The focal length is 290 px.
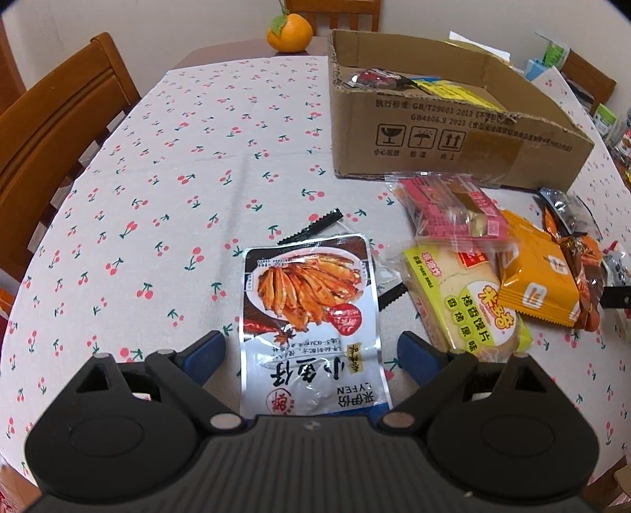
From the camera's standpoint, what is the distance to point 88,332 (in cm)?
15.6

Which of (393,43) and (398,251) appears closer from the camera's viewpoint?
(398,251)

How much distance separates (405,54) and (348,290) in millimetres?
368

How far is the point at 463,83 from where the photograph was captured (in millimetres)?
347

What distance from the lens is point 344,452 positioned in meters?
0.050

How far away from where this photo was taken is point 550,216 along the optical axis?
200 mm

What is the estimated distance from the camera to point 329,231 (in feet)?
0.652

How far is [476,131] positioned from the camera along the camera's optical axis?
17.7 cm

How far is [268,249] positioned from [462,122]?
0.164 metres

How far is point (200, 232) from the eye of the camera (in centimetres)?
20.0

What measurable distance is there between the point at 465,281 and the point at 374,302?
56mm

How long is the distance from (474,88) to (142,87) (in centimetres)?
149.0

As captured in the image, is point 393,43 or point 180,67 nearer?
point 393,43

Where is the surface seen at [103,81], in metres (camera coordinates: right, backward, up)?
(-0.344, -0.318, 0.302)

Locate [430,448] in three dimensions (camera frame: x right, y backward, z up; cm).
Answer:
(2.4, -4.8, -3.8)

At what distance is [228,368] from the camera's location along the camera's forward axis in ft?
0.490

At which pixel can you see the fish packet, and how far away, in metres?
(311, 323), 0.159 metres
